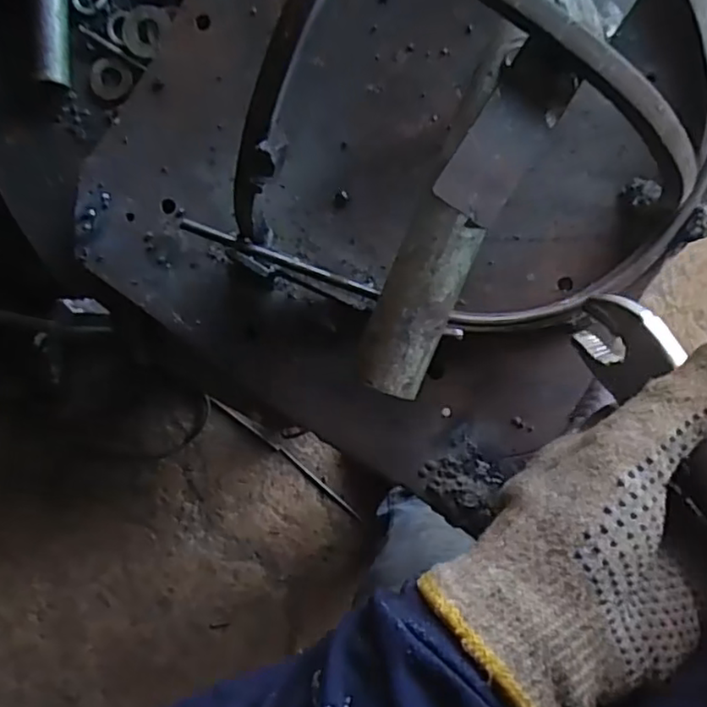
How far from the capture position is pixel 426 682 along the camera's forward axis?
21.4 centimetres

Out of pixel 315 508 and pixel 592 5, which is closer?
pixel 592 5

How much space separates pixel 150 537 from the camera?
1.17 metres

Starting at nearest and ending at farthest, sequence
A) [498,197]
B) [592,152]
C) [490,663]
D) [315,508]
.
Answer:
[490,663] < [498,197] < [592,152] < [315,508]

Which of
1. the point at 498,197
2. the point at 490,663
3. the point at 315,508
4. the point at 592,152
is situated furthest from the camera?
the point at 315,508

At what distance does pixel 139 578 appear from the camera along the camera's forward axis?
3.940ft

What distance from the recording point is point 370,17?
33.1 centimetres

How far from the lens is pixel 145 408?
118.3 centimetres

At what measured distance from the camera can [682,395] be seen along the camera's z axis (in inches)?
8.93

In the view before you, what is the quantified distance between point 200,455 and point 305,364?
89.4 centimetres

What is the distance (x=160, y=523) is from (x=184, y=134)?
969 millimetres

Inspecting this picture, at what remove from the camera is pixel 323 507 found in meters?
1.18

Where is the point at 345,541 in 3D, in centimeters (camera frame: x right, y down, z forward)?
(-1.5, 34.6, 119.6)

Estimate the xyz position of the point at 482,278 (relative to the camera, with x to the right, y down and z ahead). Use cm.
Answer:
(6.5, -3.8, 32.9)

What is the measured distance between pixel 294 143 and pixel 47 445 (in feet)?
3.47

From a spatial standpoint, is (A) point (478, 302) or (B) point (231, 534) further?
(B) point (231, 534)

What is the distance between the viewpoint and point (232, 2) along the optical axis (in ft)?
1.10

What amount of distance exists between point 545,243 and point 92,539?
45.00 inches

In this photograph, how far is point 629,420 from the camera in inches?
8.97

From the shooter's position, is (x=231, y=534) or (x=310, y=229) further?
(x=231, y=534)

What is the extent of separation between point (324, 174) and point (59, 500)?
1.11 metres

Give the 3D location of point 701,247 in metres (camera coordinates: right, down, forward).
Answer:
(0.606, -0.185, 1.135)

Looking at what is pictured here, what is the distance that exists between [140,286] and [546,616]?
250mm
